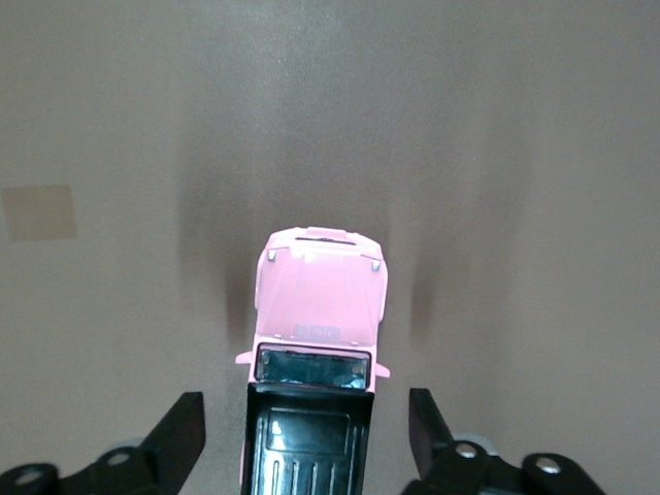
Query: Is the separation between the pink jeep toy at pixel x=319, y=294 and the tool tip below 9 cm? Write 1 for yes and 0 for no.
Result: 1
